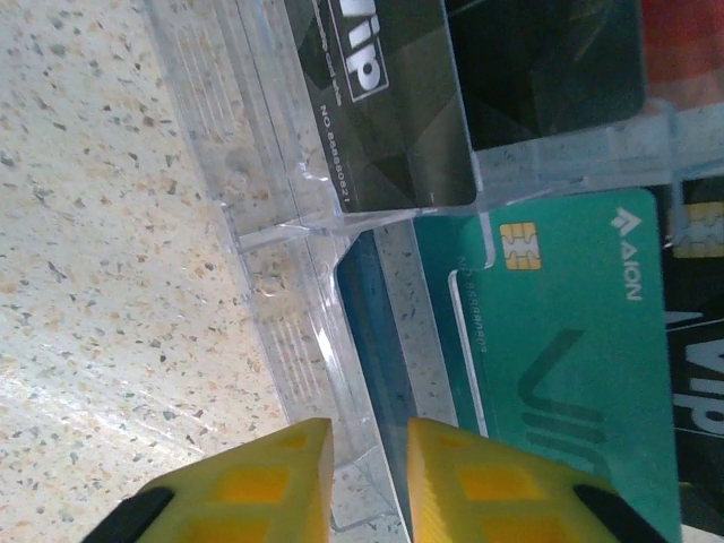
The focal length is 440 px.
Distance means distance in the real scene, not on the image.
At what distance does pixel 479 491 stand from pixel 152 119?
5.31 inches

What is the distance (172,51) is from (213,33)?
14 mm

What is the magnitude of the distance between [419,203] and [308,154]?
6.5 centimetres

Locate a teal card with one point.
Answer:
(554, 362)

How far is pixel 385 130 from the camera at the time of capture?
0.332 ft

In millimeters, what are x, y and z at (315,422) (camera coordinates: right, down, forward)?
(-10, 29, 88)

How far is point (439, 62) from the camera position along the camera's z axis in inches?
3.24

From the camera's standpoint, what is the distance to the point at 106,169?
5.31 inches

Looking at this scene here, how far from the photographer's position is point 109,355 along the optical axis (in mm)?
145

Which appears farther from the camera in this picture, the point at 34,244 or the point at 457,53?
the point at 34,244

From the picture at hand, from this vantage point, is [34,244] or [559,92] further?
[34,244]

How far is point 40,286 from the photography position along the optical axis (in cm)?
13.6

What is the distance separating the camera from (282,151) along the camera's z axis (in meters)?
0.148

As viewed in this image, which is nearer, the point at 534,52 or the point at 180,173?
the point at 534,52

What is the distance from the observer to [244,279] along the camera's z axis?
0.153 metres

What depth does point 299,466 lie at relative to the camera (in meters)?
0.070

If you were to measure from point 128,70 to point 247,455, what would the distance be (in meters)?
0.120

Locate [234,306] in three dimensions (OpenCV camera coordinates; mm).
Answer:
(-45, 10, 153)

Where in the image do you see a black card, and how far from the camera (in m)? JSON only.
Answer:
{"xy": [385, 102], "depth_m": 0.098}
